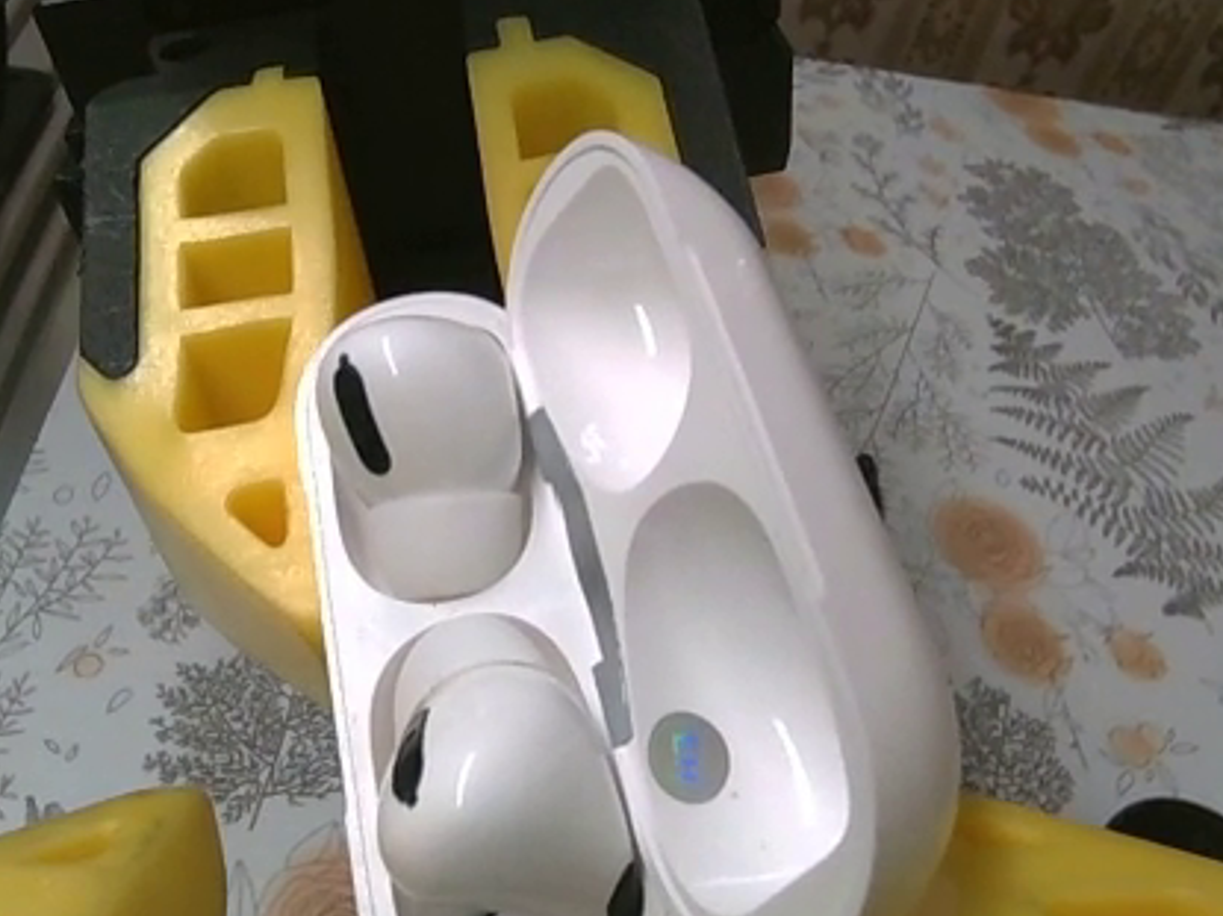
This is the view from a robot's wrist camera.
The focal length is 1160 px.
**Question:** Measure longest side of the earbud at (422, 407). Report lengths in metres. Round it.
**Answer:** 0.02m

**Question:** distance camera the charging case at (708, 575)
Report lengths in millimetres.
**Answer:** 74mm

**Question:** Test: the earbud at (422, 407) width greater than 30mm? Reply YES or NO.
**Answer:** NO

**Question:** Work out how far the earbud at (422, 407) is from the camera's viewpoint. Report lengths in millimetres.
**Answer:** 85mm

